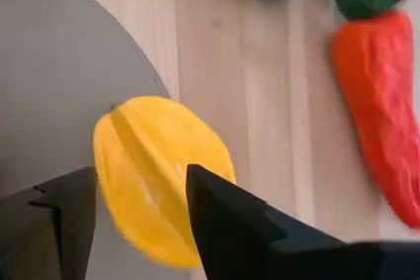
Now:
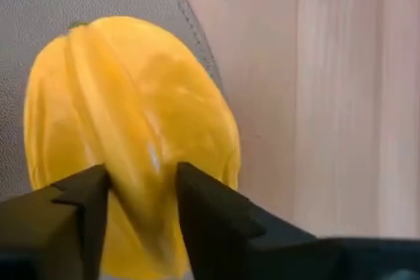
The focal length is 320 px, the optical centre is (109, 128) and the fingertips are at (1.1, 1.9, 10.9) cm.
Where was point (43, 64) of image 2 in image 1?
[102, 131]
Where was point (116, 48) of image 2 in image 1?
[147, 117]
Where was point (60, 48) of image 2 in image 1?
[109, 121]
